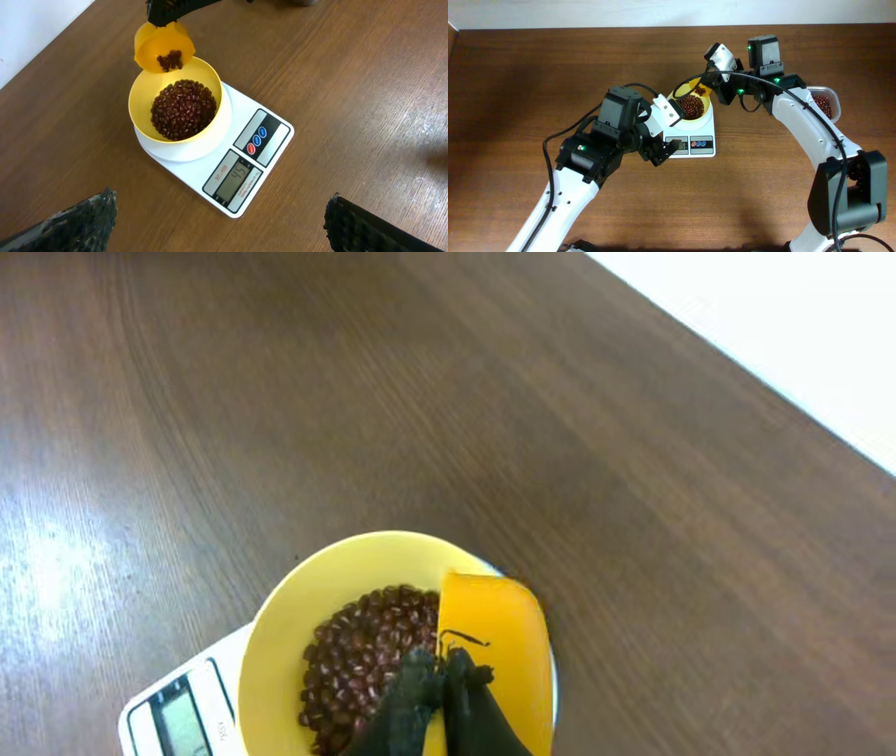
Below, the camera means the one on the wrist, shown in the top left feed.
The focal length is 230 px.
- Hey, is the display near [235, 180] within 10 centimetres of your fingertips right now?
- No.
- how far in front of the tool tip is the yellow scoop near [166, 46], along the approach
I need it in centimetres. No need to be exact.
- Roughly 18 centimetres.
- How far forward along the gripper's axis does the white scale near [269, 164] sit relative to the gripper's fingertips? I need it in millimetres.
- Roughly 187 millimetres.
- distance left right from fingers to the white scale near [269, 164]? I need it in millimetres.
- Right 63 millimetres.
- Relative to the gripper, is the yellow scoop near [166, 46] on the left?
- Yes.
